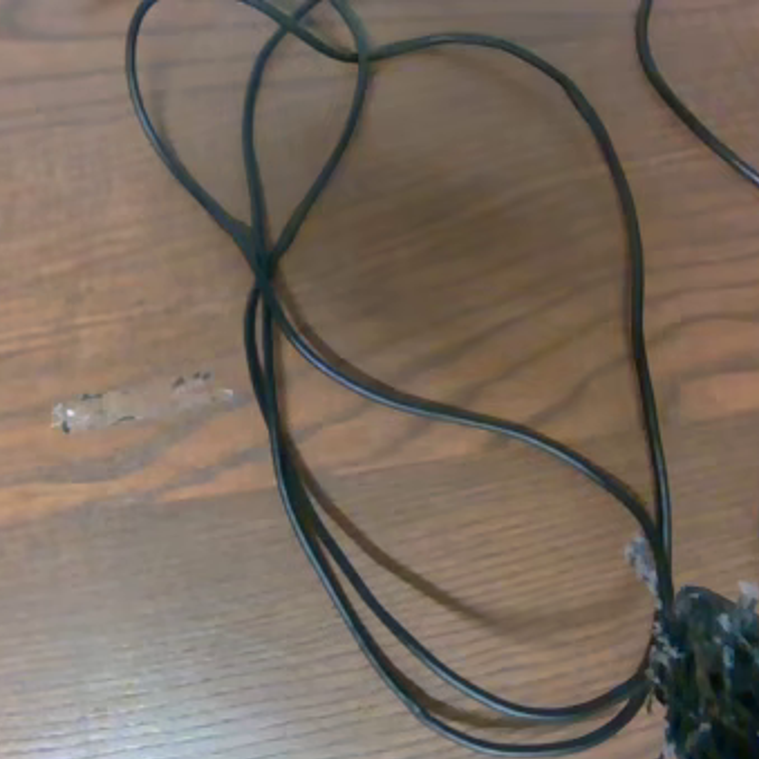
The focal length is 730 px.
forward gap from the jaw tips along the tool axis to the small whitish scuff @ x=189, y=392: 22 cm
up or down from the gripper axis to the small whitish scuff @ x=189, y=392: down
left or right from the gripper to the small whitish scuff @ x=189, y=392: left
